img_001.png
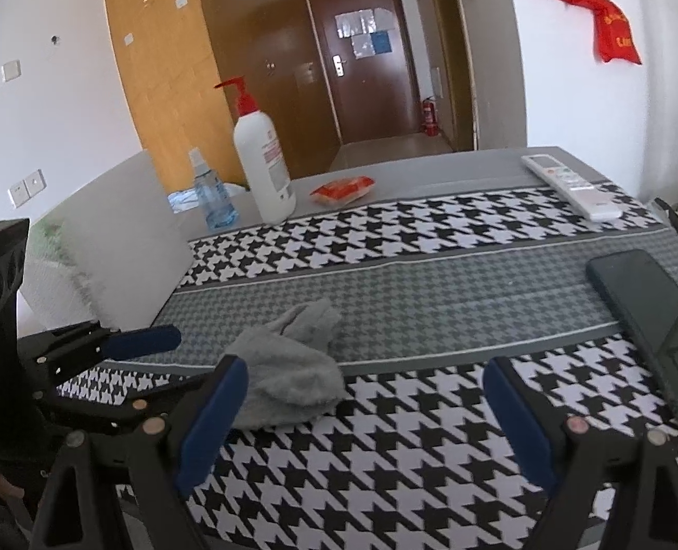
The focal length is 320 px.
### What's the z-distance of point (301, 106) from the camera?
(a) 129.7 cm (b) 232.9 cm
(b) 232.9 cm

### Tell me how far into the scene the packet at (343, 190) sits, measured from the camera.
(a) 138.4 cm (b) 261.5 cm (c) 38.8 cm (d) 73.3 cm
(c) 38.8 cm

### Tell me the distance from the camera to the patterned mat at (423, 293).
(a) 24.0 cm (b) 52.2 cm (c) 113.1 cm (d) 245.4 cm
(a) 24.0 cm

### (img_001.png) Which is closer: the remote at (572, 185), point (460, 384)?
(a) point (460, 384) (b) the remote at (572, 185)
(a) point (460, 384)

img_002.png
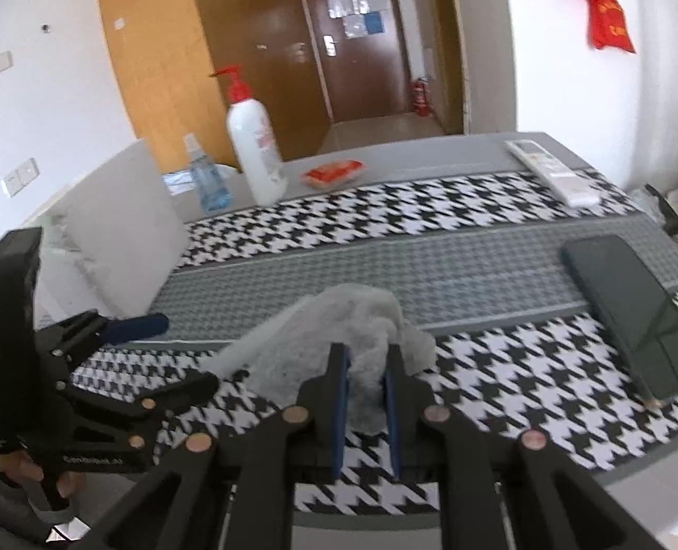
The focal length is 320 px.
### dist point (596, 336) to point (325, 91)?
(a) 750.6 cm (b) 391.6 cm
(b) 391.6 cm

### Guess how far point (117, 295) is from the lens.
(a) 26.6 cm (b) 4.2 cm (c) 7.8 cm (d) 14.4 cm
(a) 26.6 cm

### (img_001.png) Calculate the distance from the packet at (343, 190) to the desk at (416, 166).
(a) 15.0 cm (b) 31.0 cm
(a) 15.0 cm

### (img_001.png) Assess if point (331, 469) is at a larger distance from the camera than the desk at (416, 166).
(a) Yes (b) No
(b) No

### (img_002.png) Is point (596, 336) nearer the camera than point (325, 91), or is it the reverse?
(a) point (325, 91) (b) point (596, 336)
(b) point (596, 336)

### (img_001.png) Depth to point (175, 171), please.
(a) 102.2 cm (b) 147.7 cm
(b) 147.7 cm

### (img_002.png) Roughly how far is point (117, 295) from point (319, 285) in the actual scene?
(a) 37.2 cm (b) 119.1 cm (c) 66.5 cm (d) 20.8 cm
(d) 20.8 cm

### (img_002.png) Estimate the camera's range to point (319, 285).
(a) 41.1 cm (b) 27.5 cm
(b) 27.5 cm

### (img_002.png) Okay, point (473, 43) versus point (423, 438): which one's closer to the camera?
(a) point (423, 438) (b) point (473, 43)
(a) point (423, 438)

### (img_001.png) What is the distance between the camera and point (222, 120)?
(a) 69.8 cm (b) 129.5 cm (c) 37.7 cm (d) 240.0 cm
(b) 129.5 cm

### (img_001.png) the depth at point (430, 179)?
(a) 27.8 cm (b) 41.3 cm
(b) 41.3 cm

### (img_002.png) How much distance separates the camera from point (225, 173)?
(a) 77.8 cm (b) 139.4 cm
(b) 139.4 cm

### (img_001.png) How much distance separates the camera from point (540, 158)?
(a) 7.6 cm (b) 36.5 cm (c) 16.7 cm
(b) 36.5 cm

